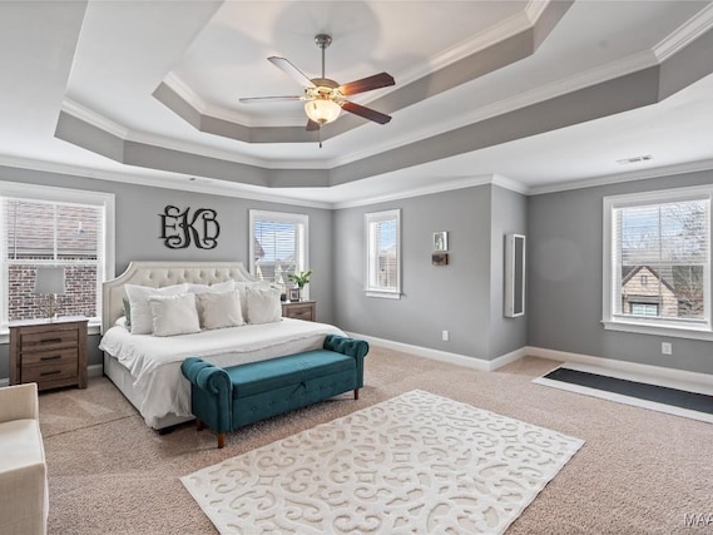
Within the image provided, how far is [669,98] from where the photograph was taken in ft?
8.32

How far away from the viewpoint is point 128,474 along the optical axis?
249 cm

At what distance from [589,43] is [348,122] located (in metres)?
2.36

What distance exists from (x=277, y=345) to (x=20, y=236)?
3126 millimetres

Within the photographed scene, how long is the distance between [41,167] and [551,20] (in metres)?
4.99

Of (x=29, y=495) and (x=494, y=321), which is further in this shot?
(x=494, y=321)

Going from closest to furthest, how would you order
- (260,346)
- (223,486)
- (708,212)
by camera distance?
1. (223,486)
2. (260,346)
3. (708,212)

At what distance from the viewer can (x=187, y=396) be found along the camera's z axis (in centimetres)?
306

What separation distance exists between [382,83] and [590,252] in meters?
3.95

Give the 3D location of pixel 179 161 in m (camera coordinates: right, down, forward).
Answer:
(-2.08, -1.25, 4.59)

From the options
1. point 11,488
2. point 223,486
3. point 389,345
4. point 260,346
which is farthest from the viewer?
point 389,345

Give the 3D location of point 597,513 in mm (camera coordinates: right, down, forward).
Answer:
(1303, 1330, 2073)

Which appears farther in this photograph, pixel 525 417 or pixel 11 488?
pixel 525 417

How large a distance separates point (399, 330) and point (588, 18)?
14.6ft

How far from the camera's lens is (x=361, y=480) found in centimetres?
238

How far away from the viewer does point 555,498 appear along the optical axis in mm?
2206

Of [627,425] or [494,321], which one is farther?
[494,321]

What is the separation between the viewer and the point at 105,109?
11.7 ft

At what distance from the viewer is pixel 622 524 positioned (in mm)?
1984

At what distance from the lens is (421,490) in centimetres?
228

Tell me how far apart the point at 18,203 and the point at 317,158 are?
3368mm

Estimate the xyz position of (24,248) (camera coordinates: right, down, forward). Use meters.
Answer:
(-3.59, -0.20, 4.25)

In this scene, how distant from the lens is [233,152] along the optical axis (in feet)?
16.0
